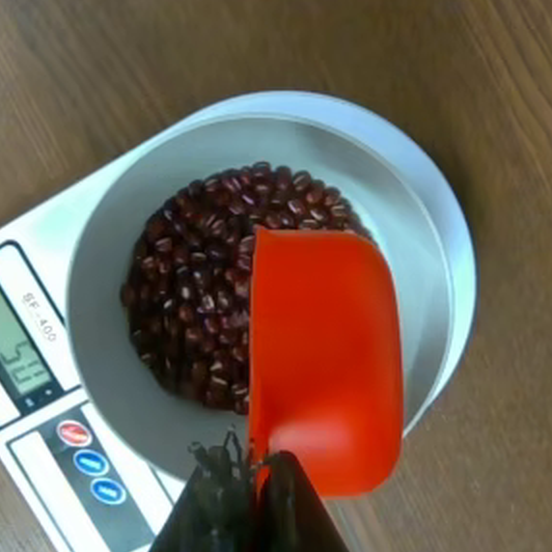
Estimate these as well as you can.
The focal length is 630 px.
1. Looking at this picture, how long is the orange-red scoop at (327, 332) in centimetres? Return JSON.
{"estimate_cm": 4.8}
2. How wide should I open the fingers to get around the orange-red scoop at (327, 332) in centimetres? Return JSON.
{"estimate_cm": 2.6}
3. Let me know the depth of the orange-red scoop at (327, 332). In centimetres, please. Return JSON.
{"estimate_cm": 10.9}
4. Estimate depth: the bowl at (155, 419). In centimetres, please. Return JSON.
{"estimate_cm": 21.4}
5. Estimate the camera's range to the scale at (99, 495). In centimetres, please. Return JSON.
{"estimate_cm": 27.1}
